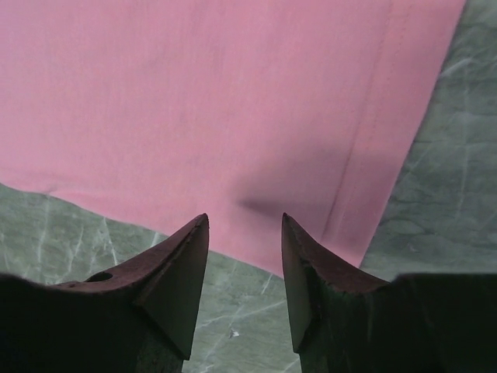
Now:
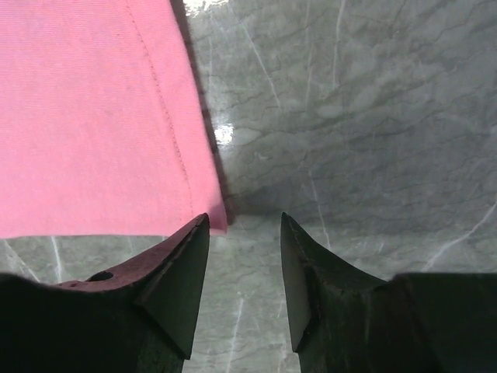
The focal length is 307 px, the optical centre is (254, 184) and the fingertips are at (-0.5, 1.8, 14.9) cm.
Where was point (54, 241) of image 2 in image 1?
[156, 237]
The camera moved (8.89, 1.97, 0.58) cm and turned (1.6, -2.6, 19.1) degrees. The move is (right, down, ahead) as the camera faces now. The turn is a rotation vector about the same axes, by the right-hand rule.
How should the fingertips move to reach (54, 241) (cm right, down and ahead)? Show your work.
Same point in image 1: (156, 237)
Lens distortion: small
Without the rotation = (156, 237) rotated by (-1.6, 2.6, -19.1) degrees = (194, 272)
Shift in x = 194 - 54 = 140 px
Pixels from centre = 194 - 254 = -60 px
Depth = (focal length * move right - pixels from centre * move ahead) / shift = (307 * 8.89 - (-60) * 0.58) / 140 = (2729.23 - (-34.8)) / 140 = 2764.03 / 140 = 19.7 cm
Right of the camera ~ -13.0 cm
Down from the camera ~ 3.7 cm
From the fingertips = (right, down, depth) - fingertips = (-13.0, 3.7, 19.7) - (-0.5, 1.8, 14.9) = (-12.5, 1.9, 4.8) cm
Between the fingers? no
